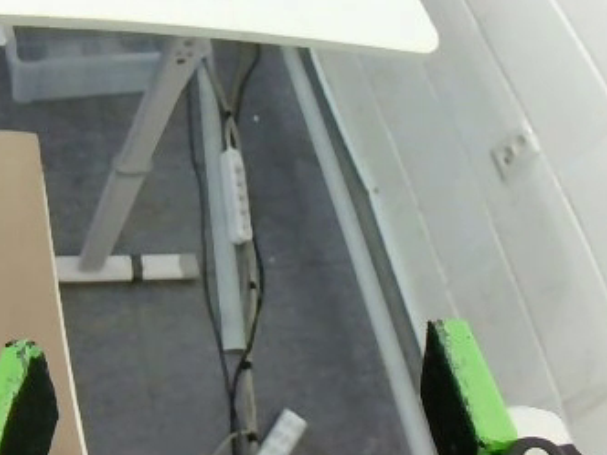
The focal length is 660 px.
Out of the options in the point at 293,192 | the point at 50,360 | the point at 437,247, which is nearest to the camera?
the point at 50,360

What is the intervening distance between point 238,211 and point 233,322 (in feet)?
1.005

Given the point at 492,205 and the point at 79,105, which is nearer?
the point at 492,205

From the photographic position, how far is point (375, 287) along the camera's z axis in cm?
181.7

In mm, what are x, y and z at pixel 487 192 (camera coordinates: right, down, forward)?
(391, -71, 1374)

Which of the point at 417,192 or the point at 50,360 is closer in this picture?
the point at 50,360

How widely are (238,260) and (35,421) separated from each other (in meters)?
1.648

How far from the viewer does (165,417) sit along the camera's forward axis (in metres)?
1.477

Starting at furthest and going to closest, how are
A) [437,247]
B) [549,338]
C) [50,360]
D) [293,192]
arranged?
[293,192] → [437,247] → [549,338] → [50,360]

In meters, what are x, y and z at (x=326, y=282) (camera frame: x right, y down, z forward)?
(0.064, 0.153, 1.848)

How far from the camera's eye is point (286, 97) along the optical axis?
2.153m

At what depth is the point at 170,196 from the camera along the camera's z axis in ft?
5.850

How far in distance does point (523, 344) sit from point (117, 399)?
0.899 m

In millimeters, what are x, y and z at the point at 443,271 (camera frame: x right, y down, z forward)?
(325, 103, 1519)

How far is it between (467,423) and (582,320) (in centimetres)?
116.2

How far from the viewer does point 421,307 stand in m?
1.597

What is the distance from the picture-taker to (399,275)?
5.479ft

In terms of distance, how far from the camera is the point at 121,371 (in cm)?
149.0

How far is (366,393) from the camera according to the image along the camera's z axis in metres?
1.714

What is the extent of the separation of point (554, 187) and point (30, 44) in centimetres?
138.9

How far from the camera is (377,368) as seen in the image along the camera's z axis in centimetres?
176.5

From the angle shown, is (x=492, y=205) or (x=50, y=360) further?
(x=492, y=205)

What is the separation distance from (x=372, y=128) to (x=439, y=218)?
14.18 inches
